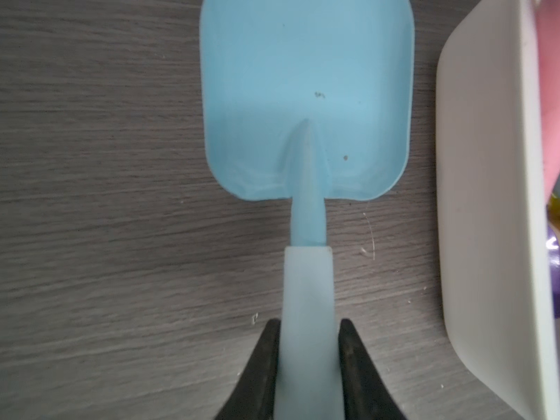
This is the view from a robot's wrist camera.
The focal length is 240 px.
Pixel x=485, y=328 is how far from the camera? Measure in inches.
~4.2 inches
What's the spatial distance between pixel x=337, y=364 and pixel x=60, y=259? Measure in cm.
~13.6 centimeters
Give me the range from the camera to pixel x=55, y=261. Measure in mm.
~127 millimeters
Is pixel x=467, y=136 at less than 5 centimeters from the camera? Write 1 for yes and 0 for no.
0
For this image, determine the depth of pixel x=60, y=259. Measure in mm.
~127 millimeters
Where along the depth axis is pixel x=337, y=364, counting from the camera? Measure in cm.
~7.1 centimeters
